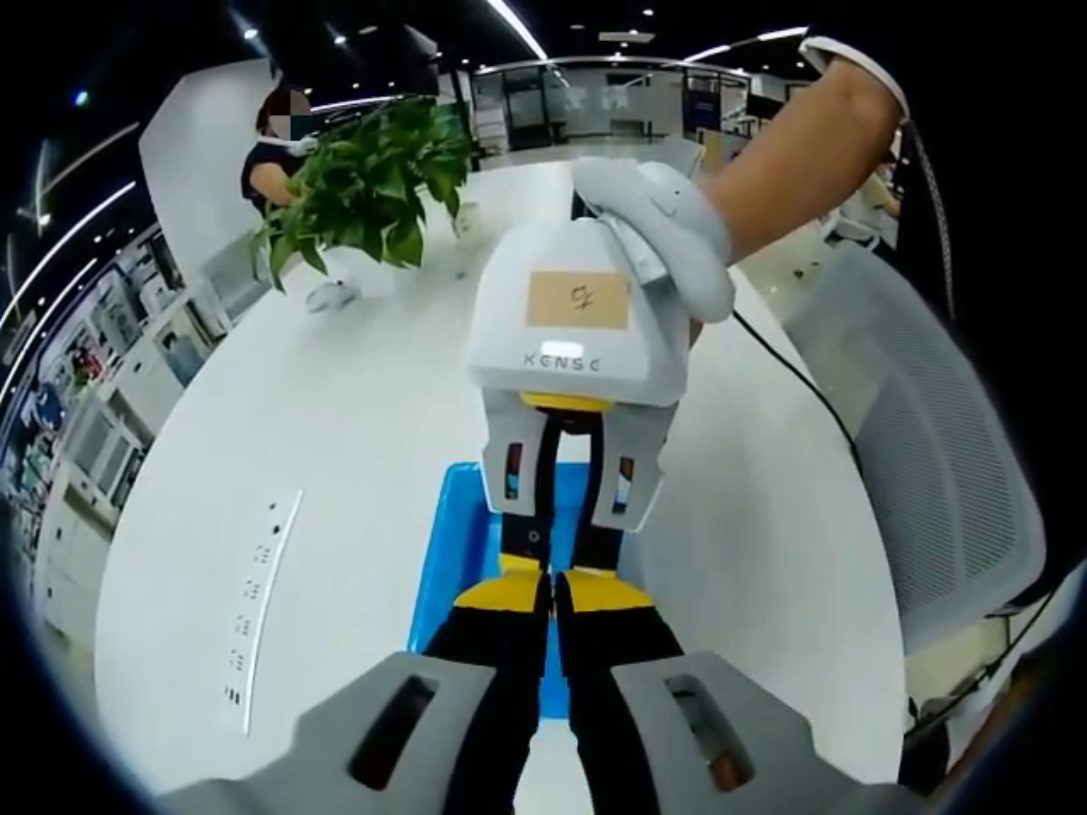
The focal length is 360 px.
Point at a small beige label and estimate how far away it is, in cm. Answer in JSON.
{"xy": [564, 297], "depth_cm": 8.8}
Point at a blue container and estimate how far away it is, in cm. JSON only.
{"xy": [466, 535], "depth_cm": 26.0}
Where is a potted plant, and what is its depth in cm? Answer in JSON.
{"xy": [360, 185], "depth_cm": 36.0}
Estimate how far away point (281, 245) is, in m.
0.369
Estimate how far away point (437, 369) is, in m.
0.418
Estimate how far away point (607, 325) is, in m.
0.086
